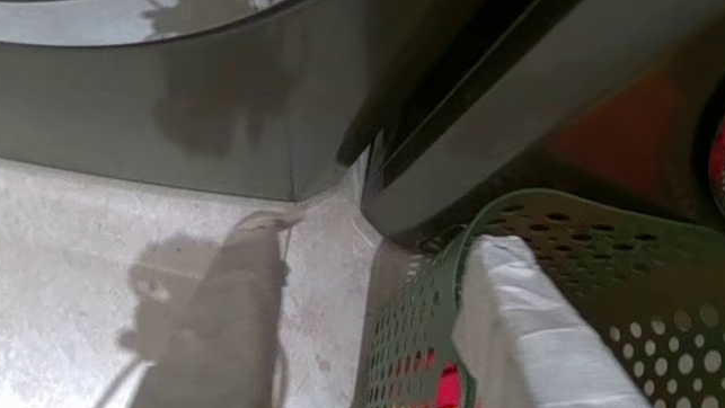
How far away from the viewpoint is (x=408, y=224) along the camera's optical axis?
78.9 cm

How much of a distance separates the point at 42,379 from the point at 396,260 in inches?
15.83

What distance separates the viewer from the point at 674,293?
0.69 metres

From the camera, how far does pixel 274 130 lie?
64.0 cm

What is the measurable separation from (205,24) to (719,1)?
0.29 metres

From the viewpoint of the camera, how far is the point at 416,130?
2.152 ft

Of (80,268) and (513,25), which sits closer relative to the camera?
(513,25)

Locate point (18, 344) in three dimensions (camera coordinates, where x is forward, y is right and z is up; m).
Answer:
(0.713, -0.352, -0.142)

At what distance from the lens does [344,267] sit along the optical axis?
32.55 inches

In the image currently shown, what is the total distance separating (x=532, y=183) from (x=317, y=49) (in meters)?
0.22

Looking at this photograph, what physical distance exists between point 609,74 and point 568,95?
3.6 cm

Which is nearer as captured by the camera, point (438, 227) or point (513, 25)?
point (513, 25)

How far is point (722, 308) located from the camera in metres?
0.65

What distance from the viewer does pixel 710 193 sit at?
1.825ft

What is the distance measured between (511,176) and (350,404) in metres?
0.32

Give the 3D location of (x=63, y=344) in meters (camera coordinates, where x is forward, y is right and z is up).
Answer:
(0.724, -0.309, -0.143)

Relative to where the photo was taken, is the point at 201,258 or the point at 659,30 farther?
the point at 201,258

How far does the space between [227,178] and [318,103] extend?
0.20m

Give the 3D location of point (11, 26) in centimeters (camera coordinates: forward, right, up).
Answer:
(48.5, -23.4, 11.8)

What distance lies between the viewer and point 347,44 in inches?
19.89

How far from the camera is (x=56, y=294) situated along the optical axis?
29.01 inches
